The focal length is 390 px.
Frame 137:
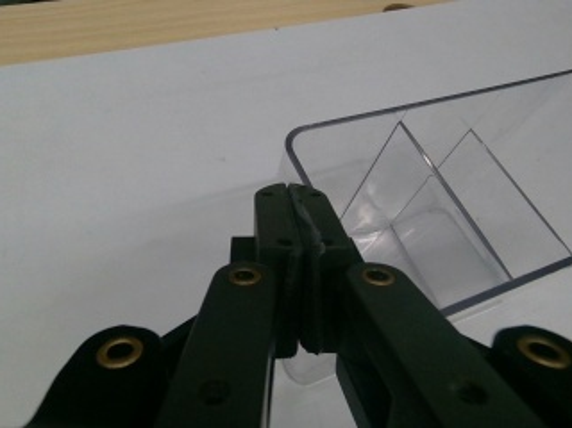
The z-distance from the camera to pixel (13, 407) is 151 millimeters.
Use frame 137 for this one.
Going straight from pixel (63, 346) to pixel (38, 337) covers 12 millimeters.
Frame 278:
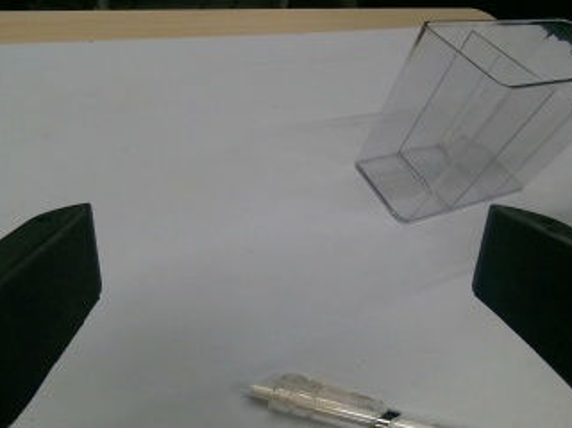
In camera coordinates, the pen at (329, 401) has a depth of 168 millimeters.
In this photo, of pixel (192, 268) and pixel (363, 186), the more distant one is pixel (363, 186).
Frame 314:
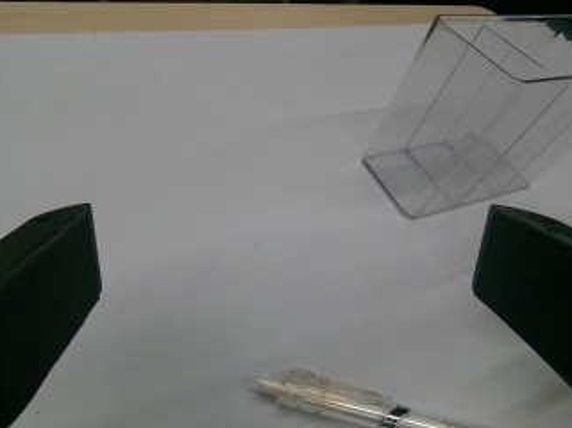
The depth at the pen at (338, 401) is 166 millimeters.
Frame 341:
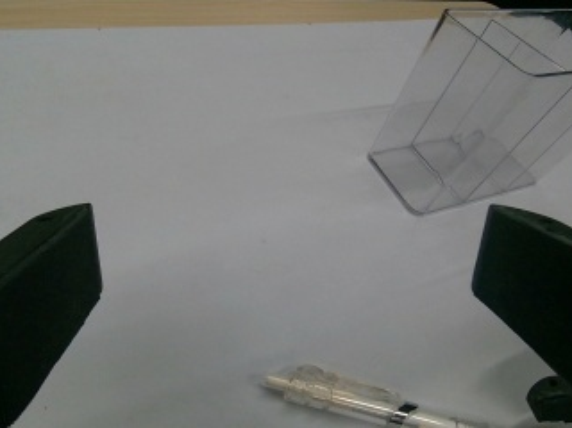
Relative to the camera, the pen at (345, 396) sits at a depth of 166 millimeters.
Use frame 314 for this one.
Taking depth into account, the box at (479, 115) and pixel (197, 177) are 156 millimeters apart.
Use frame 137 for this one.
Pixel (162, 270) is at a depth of 190 millimeters.
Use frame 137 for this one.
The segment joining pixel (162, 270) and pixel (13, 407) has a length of 82 millimeters.
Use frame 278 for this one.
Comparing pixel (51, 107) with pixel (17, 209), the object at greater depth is pixel (51, 107).
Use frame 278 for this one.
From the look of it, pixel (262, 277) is 206 millimeters from the camera.
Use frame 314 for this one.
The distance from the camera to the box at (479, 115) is 195 millimeters.
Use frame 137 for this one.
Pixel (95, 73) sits 249 millimeters from the camera.
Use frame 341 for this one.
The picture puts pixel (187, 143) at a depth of 246 millimeters.
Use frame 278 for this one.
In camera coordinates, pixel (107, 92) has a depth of 273 millimeters.
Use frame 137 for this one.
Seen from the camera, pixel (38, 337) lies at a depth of 166 millimeters.
